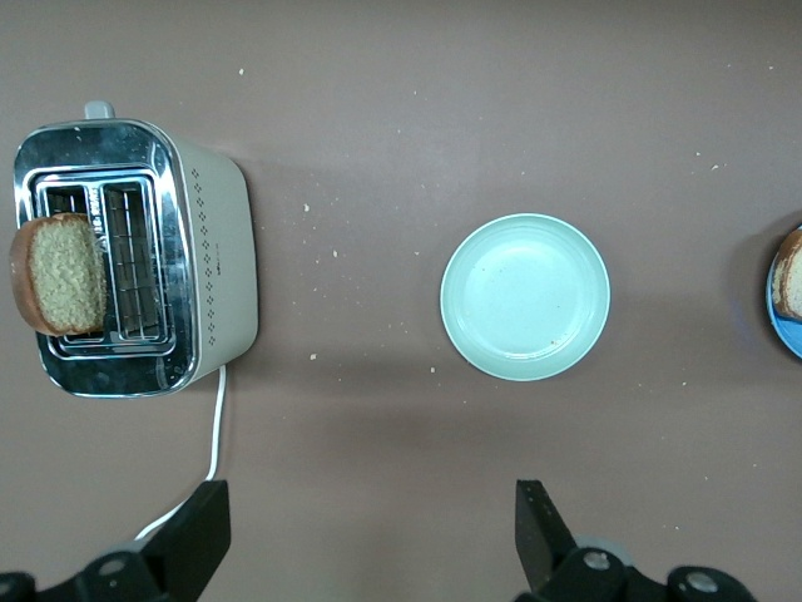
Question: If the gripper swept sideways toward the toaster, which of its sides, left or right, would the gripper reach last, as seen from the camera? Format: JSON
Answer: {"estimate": "left"}

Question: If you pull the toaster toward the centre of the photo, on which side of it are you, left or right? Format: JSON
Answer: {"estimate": "right"}

